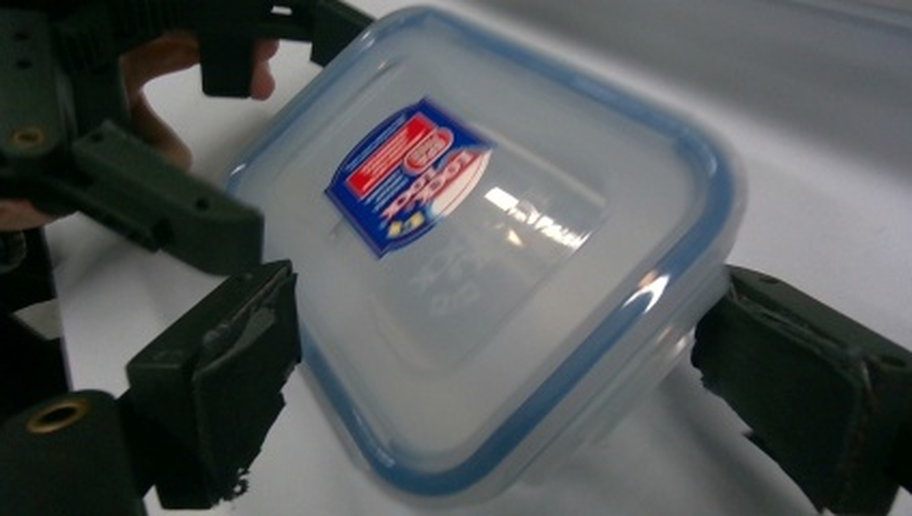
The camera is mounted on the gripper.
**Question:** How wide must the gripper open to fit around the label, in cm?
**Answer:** 3.5 centimeters

